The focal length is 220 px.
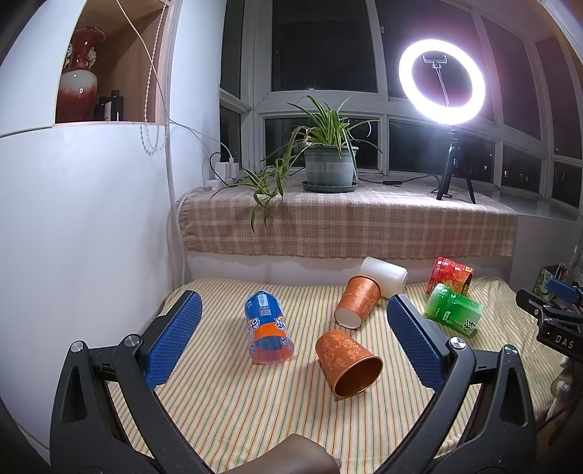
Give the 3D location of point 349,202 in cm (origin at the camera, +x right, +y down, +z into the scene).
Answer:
(11.9, -6.1, 45.8)

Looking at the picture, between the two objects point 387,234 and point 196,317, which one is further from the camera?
point 387,234

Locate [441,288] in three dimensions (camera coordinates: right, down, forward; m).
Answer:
(0.280, 0.107, 0.345)

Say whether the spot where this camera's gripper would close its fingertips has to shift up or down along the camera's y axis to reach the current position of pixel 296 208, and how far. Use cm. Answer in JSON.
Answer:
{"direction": "up", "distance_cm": 8.4}

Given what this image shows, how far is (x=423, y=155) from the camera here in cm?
108.1

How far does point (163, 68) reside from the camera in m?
0.38

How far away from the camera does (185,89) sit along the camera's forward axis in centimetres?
47.4

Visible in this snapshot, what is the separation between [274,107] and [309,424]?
125.2 centimetres

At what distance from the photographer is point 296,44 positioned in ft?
3.09

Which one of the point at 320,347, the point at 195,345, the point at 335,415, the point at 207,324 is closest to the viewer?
the point at 335,415

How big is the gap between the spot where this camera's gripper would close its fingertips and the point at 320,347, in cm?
19.9

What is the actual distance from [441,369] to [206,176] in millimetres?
725

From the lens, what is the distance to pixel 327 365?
250mm

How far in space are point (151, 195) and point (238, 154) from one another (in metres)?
0.75

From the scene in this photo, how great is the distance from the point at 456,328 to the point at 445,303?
58 millimetres

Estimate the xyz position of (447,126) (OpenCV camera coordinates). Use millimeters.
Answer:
(418, -283, 448)

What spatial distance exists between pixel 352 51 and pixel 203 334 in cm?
140.3

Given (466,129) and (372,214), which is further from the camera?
(466,129)

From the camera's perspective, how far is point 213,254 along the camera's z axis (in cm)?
53.9

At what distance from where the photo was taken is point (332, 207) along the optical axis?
0.46 meters

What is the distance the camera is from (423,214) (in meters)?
0.44

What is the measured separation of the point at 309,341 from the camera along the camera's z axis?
0.34 m

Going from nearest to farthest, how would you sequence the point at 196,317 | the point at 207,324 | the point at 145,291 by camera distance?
the point at 196,317 < the point at 207,324 < the point at 145,291

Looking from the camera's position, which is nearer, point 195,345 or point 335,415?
point 335,415

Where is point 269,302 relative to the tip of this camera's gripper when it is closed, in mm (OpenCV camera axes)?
(-37, 81, 222)

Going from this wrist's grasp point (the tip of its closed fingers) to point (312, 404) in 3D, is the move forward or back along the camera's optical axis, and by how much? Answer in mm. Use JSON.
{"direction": "forward", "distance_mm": 96}

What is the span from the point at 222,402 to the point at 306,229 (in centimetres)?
37.0
